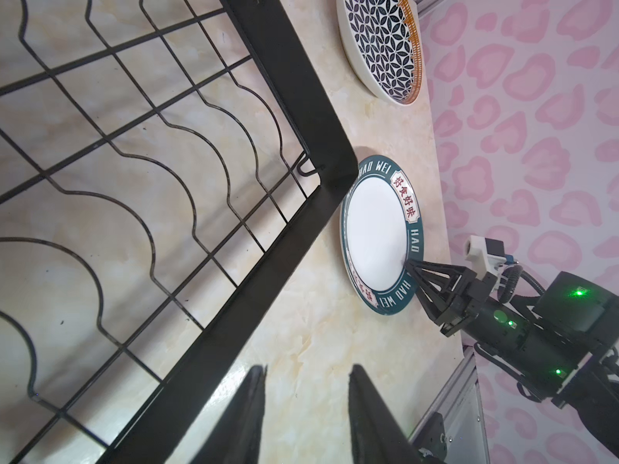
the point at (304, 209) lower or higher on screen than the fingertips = higher
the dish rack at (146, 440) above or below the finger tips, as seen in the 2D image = below
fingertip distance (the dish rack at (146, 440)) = 10cm
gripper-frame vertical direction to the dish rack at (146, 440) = down
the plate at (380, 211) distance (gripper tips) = 31cm
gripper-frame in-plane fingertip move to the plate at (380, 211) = 11cm to the right, 6cm down
